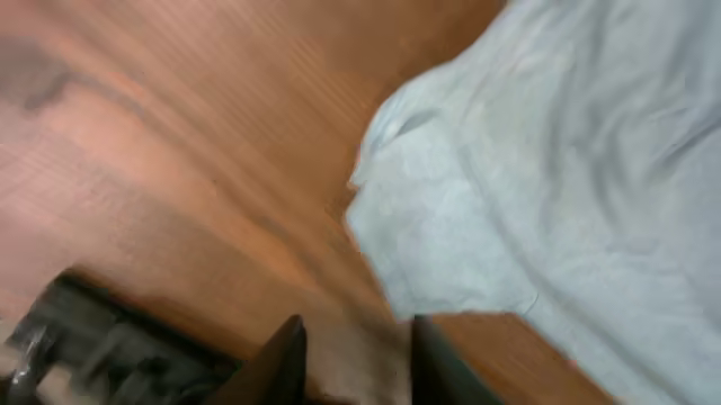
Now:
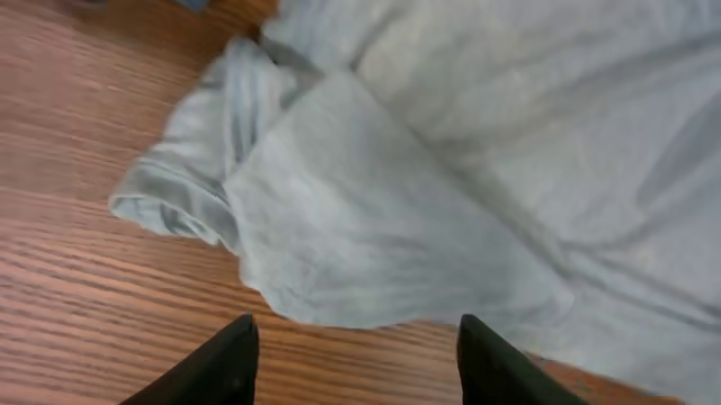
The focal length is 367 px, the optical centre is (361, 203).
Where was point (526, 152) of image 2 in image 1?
[577, 99]
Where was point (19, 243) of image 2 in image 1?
[270, 16]
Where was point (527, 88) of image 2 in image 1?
[591, 56]
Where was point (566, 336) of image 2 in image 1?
[559, 258]
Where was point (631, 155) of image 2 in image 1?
[641, 134]
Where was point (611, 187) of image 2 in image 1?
[622, 152]
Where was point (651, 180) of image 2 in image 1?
[649, 160]
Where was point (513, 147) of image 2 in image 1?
[570, 92]
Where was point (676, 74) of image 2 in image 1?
[684, 89]
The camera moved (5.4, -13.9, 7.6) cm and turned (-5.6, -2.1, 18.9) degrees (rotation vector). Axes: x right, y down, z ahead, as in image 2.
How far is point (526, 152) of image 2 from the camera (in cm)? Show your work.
Same point in image 1: (577, 99)
Lens distortion: small
With the camera's turn undone = (577, 99) rotated by (5.6, 2.1, -18.9) degrees = (550, -15)
Disparity in y = -15 - 152 = -167 px
Pixels from centre = -15 - 203 = -218 px
Depth = (focal length * move down - pixels from centre * move ahead) / disparity = (367 * (-13.9) - (-218) * 7.6) / (-167) = (-5101.3 - (-1656.8)) / (-167) = -3444.5 / (-167) = 20.6 cm
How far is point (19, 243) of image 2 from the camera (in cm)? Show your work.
Same point in image 1: (270, 16)
Lens distortion: small
With the camera's turn undone = (270, 16) rotated by (5.6, 2.1, -18.9) degrees = (216, 12)
Disparity in y = 12 - 243 = -231 px
Pixels from centre = 12 - 203 = -191 px
Depth = (focal length * move down - pixels from centre * move ahead) / disparity = (367 * (-13.9) - (-191) * 7.6) / (-231) = (-5101.3 - (-1451.6)) / (-231) = -3649.7 / (-231) = 15.8 cm
